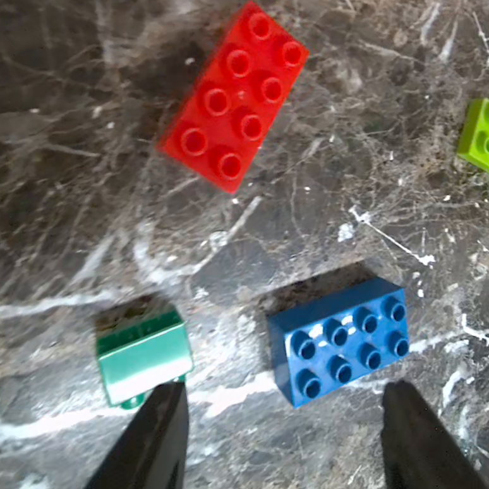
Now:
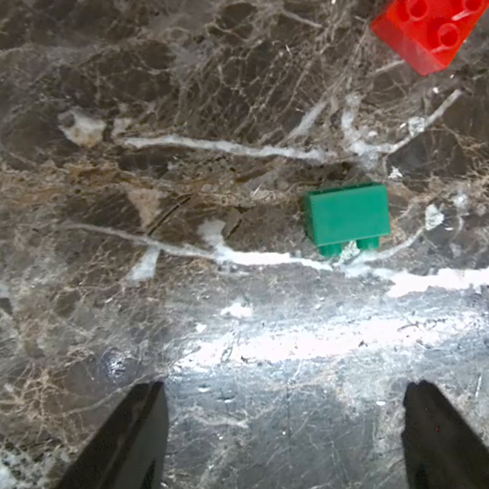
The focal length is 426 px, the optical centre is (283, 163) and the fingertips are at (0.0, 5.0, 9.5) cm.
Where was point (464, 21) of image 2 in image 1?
[245, 148]
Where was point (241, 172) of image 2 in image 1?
[14, 336]
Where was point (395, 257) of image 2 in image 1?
[209, 377]
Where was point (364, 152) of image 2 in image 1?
[164, 279]
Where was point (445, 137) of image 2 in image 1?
[249, 246]
